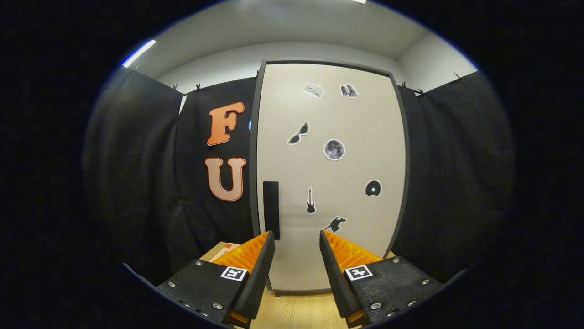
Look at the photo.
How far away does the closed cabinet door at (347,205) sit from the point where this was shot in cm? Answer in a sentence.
The z-distance from the camera to the closed cabinet door at (347,205) is 26.0 cm.
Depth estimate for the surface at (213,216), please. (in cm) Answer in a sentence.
The surface at (213,216) lies at roughly 69.1 cm from the camera.
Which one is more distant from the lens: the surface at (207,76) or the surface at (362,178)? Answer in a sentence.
Comparing the surface at (207,76) with the surface at (362,178), the object at greater depth is the surface at (207,76).
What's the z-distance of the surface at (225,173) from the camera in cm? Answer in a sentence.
The range from the camera to the surface at (225,173) is 69.1 cm.
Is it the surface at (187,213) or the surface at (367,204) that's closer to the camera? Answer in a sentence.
Measured from the camera, the closer of the surface at (187,213) and the surface at (367,204) is the surface at (367,204).
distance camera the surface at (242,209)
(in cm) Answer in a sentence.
From where the picture was taken, the surface at (242,209) is about 68.2 cm away.
